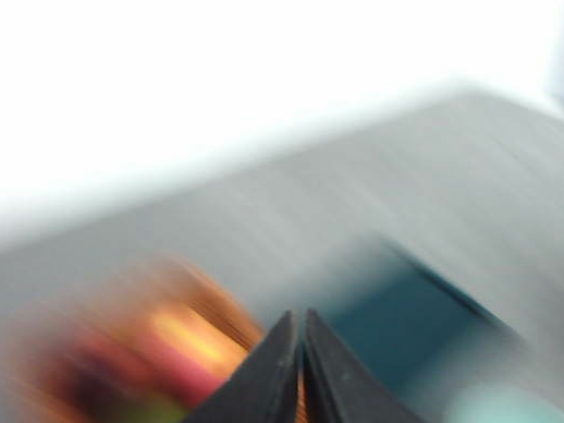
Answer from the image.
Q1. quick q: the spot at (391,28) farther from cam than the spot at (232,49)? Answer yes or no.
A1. yes

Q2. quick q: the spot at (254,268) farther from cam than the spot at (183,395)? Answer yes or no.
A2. yes

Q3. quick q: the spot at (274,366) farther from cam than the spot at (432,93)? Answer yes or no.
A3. no

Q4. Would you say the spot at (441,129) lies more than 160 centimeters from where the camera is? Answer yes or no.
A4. no

